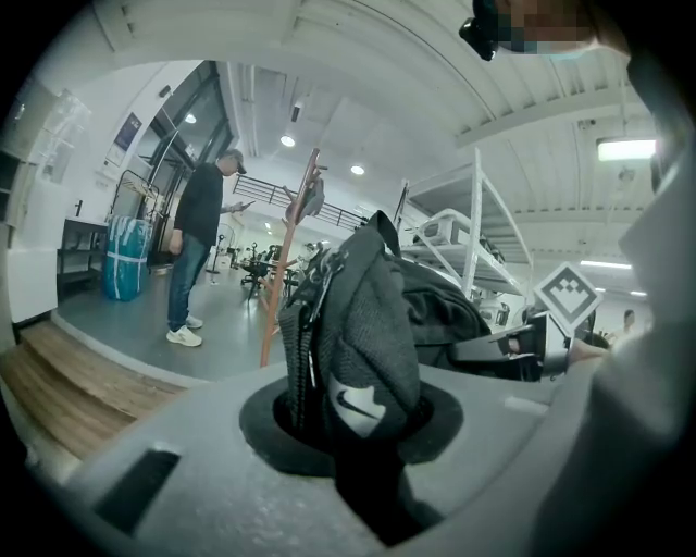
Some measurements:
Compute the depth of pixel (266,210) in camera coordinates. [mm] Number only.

5412

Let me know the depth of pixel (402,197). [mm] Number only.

1136

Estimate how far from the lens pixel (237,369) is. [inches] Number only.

39.2

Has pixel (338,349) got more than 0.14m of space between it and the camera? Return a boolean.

False

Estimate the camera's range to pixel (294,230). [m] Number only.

0.680

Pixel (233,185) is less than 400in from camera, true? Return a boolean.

True

